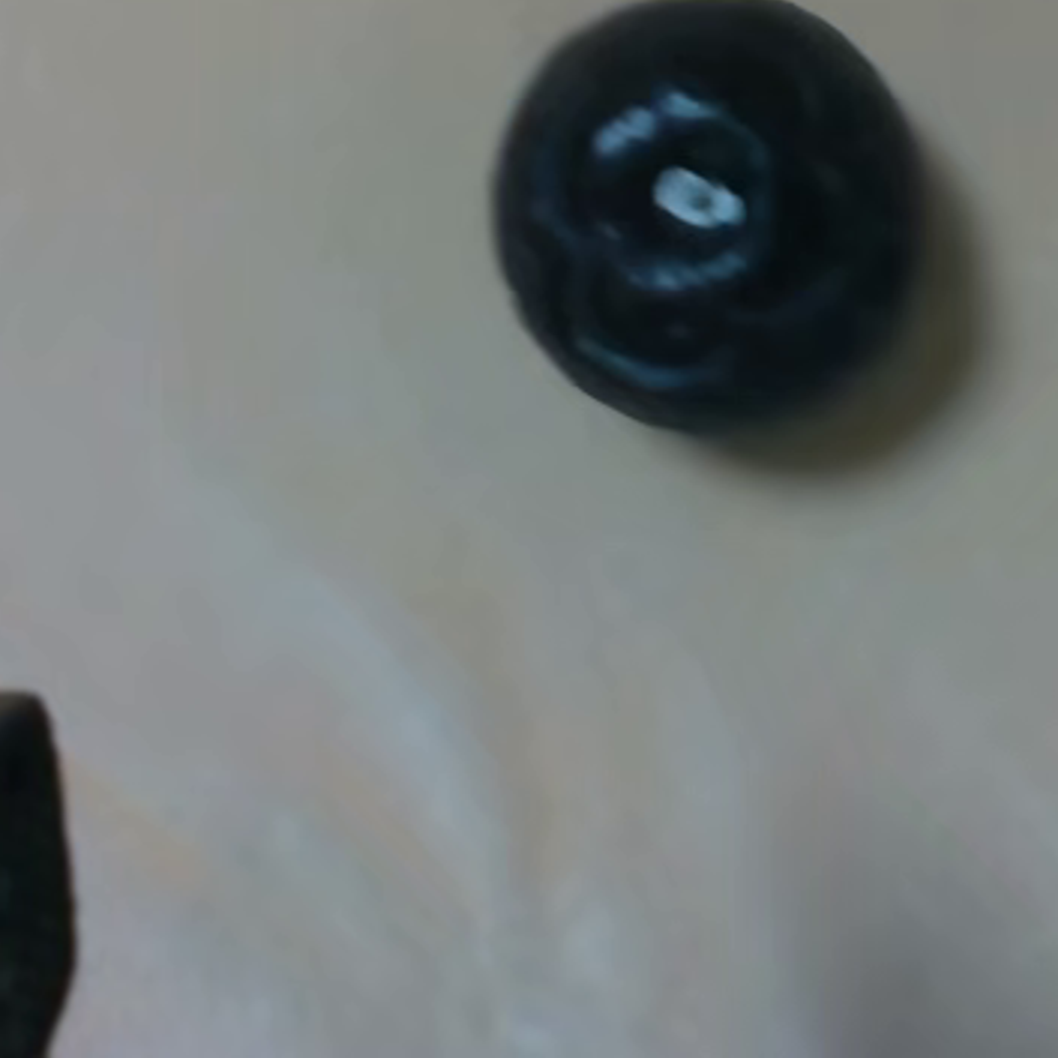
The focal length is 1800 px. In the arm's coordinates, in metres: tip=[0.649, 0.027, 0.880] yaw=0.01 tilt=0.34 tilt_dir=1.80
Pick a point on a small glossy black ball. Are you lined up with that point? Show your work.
Small glossy black ball: at (708, 202)
Where the gripper would land: (801, 493)
Gap right in the picture: about -0.011 m
Gap up in the picture: about 0.043 m
Picture right, in the arm's axes = (cos(yaw), sin(yaw)) = (cos(0.01), sin(0.01)) = (1.000, 0.010)
Picture up, in the arm's axes = (-sin(yaw), cos(yaw)) = (-0.010, 1.000)
Move = gap right * picture right + gap up * picture up = -0.011 * (1.000, 0.010) + 0.043 * (-0.010, 1.000) = (-0.011, 0.043) m
Goal = tip + move = (0.649, 0.027) + (-0.011, 0.043) = (0.638, 0.070) m
Distance to move = sqrt((-0.011)^2 + 0.043^2) = 0.044 m
Lined up (within 0.02 m)? 0.044 >= 0.02, so no
